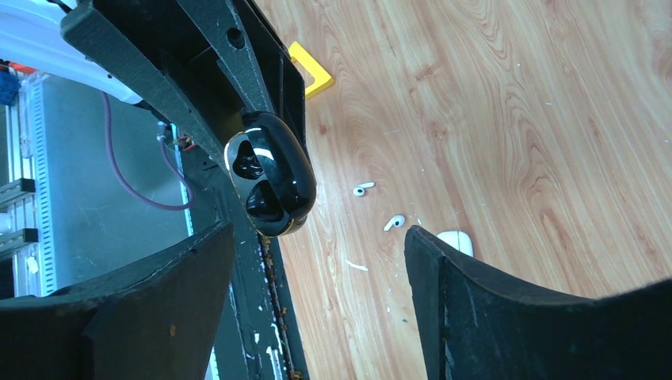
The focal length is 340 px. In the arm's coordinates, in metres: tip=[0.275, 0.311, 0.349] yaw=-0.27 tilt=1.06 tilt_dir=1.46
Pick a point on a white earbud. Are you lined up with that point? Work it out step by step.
White earbud: pixel (398, 221)
Spot straight below the gripper: (401, 238)
Error right in the image ≈ -0.003 m
Error up in the image ≈ 0.023 m
Image right, in the arm's axes = (cos(yaw), sin(yaw)) = (cos(-0.27), sin(-0.27)) = (0.964, -0.267)
Image up, in the arm's axes = (-sin(yaw), cos(yaw)) = (0.267, 0.964)
Move = error right × image right + error up × image up = -0.003 × (0.964, -0.267) + 0.023 × (0.267, 0.964) = (0.003, 0.023) m
Goal = tip + move = (0.275, 0.311) + (0.003, 0.023) = (0.278, 0.334) m
Length of the move = √(0.003² + 0.023²) = 0.023 m
Lined up (within 0.02 m)? 0.023 ≥ 0.02, so no
